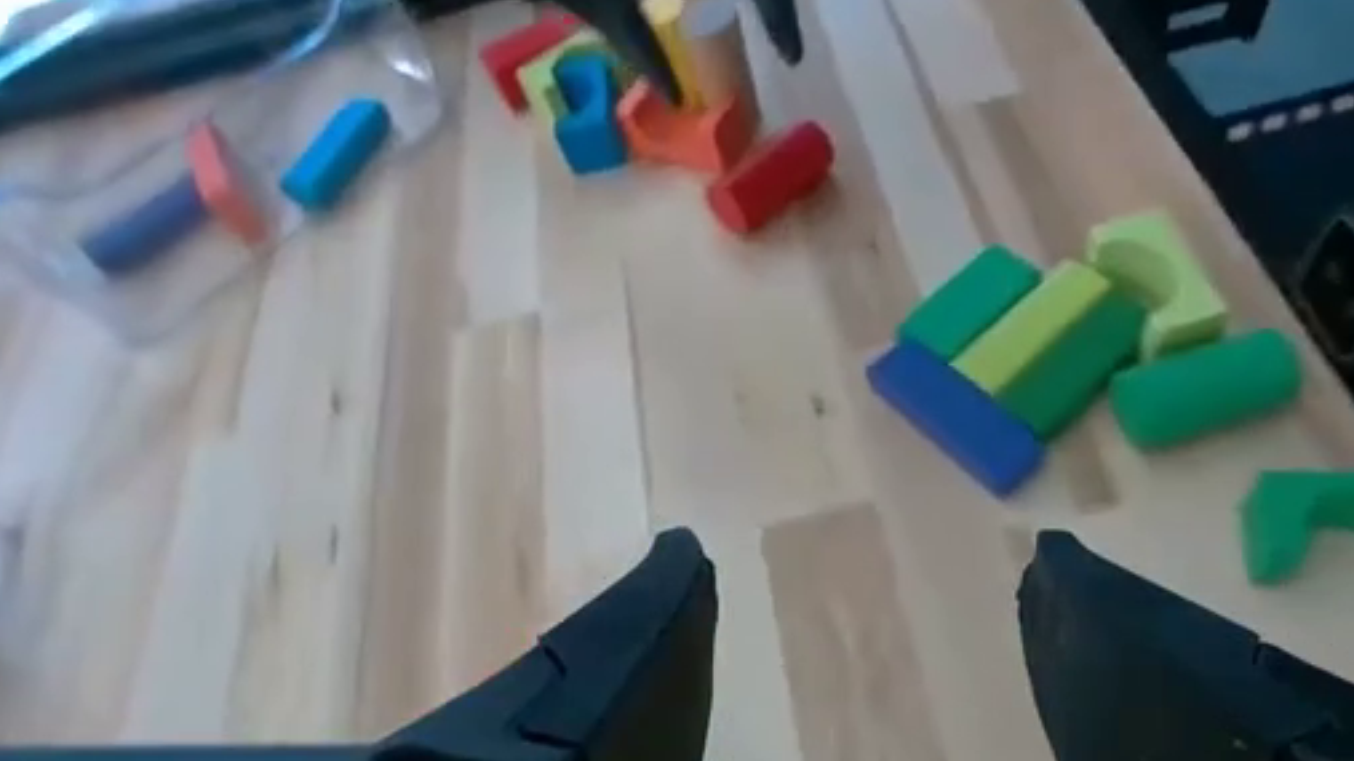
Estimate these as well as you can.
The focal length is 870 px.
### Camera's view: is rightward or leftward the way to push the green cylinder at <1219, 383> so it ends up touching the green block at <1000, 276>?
leftward

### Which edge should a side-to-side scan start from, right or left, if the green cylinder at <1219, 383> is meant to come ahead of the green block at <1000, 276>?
right

